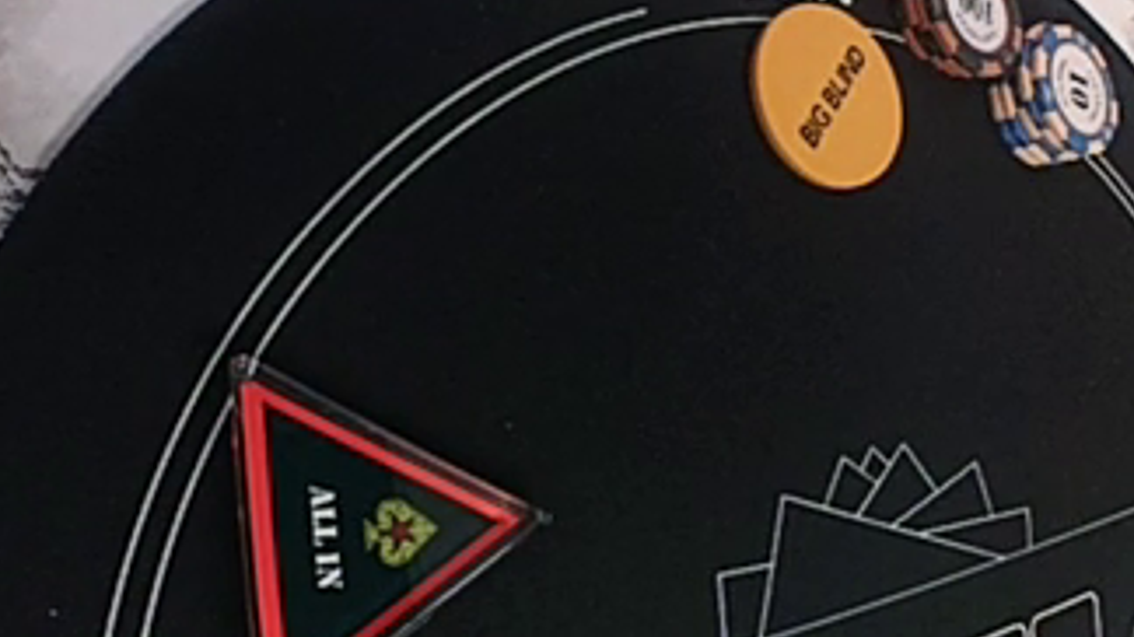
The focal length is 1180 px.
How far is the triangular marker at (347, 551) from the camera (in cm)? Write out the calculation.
Actual size ~ 5.2 cm
Edges: (240, 422), (412, 629)
Apparent size = sqrt((412 - 240)**2 + (629 - 422)**2) = 269 px
Distance = focal length * actual size / apparent size = 1180 * 5.2 / 269 = 22.8 cm
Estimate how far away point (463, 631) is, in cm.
22.9
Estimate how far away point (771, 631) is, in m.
0.267
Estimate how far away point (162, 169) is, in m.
0.209
